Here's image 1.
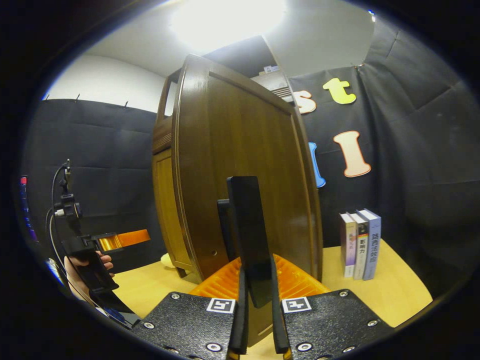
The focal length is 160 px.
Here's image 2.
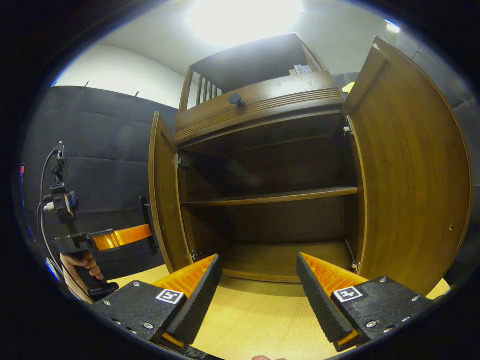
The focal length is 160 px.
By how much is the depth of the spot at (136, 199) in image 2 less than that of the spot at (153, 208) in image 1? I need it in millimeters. 221 millimetres
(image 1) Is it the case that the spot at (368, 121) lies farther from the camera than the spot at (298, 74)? no
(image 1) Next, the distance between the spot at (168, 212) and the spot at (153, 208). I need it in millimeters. 846 millimetres
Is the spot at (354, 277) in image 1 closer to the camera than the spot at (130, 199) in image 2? yes
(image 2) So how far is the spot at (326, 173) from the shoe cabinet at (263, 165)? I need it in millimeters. 285 millimetres
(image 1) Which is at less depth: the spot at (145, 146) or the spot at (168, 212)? the spot at (168, 212)
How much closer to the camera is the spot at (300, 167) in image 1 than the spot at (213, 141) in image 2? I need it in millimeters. 184 millimetres
